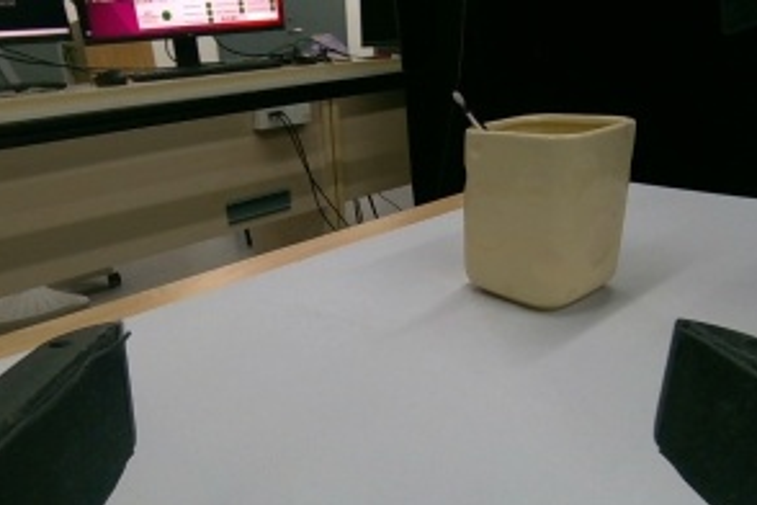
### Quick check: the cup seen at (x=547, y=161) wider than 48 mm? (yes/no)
Yes.

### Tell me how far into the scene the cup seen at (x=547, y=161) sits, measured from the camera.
About 0.312 m.

